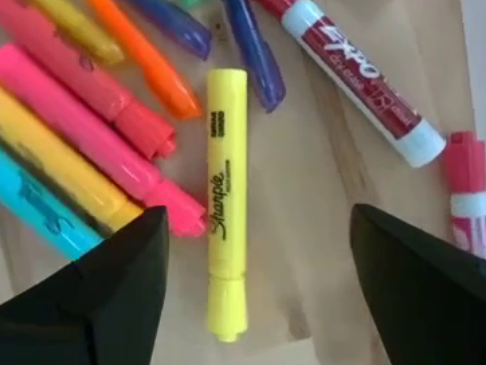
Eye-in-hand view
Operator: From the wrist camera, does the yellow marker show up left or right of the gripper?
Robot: left
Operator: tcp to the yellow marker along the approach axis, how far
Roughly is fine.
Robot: 8 centimetres
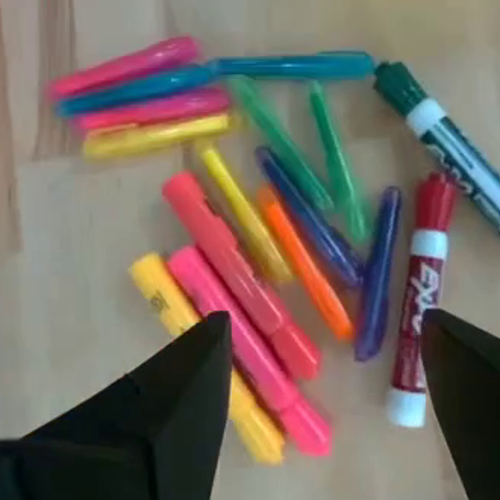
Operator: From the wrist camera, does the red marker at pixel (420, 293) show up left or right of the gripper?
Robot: right
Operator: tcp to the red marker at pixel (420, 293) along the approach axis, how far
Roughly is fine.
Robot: 12 centimetres
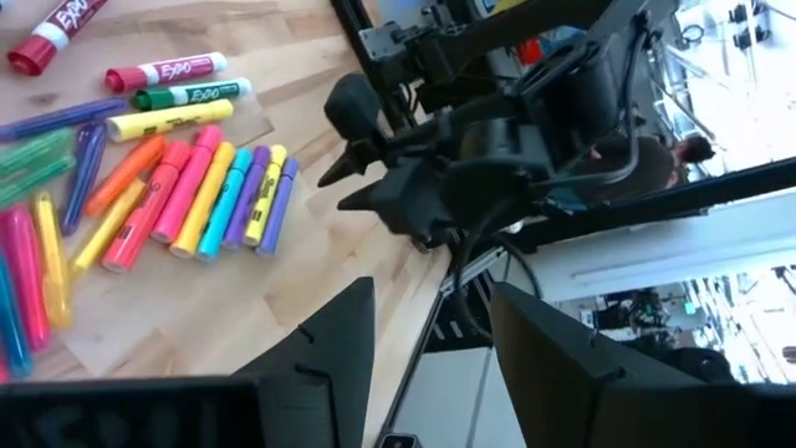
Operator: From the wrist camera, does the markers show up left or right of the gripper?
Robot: left
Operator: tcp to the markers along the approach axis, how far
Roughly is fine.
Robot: 22 centimetres
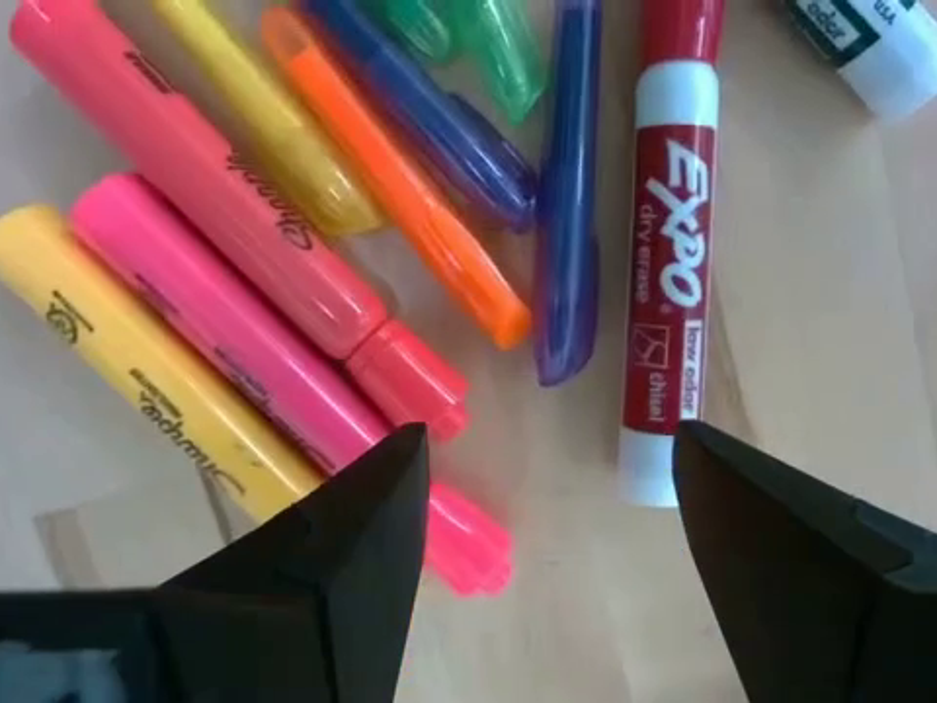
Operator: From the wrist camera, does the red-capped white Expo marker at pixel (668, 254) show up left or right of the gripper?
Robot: right
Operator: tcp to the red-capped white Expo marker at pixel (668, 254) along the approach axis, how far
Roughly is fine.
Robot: 3 centimetres
